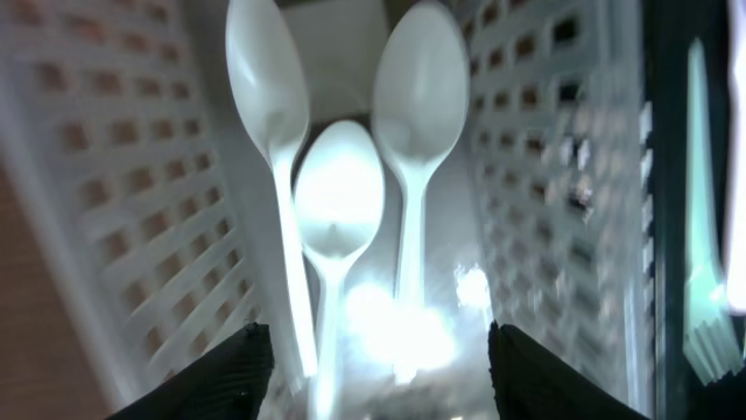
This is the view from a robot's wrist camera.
Needed: the hand-frame displacement taking the fingertips to the white plastic spoon near (x=402, y=97). I need it in centimeters.

About 1.1 centimetres to the right, 4.7 centimetres up and 8.1 centimetres forward.

In a straight line, how far is the white utensil handle near (x=301, y=314) from the fingertips, in centimeters?

I'd put it at 8.7 centimetres.

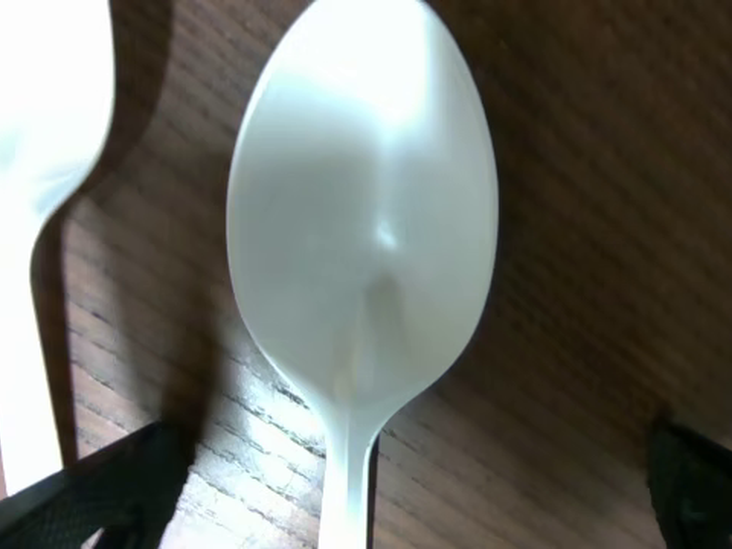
Needed: the hand-frame displacement taking the fingertips to the spoon near (x=363, y=200). I need it in centimeters.

About 0.6 centimetres to the left, 4.9 centimetres up and 0.3 centimetres forward.

In a straight line, how far is the white utensil handle near (x=0, y=258) from the fingertips, in centimeters?

I'd put it at 7.7 centimetres.

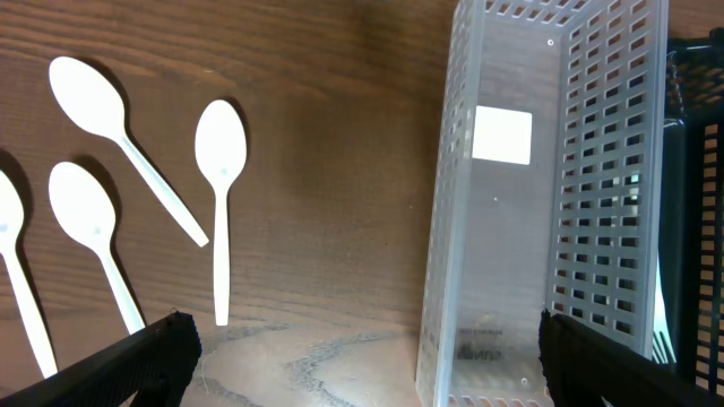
In a straight line, how far is the black basket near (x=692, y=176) from the fingertips, in centimeters?

I'd put it at 35.6 centimetres.

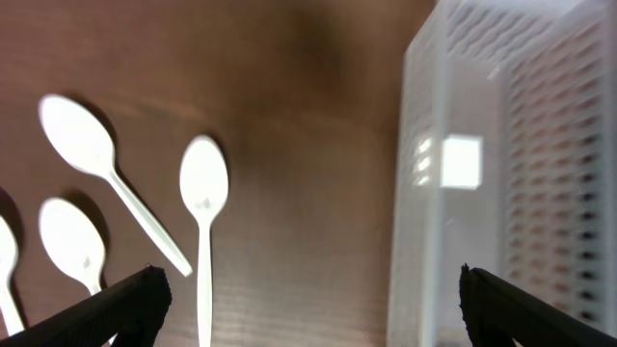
In a straight line, how far is the white spoon near (x=73, y=245) from the fingertips, in centimeters?

I'd put it at 23.6 centimetres.

